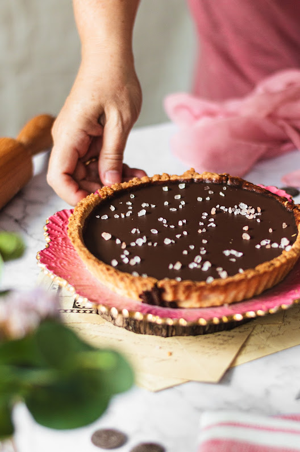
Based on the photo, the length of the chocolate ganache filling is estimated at 22.2 centimetres.
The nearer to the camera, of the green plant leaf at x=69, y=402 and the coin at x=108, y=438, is the green plant leaf.
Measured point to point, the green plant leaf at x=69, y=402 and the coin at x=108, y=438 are 16.7 centimetres apart.
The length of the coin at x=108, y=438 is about 3.1 centimetres.
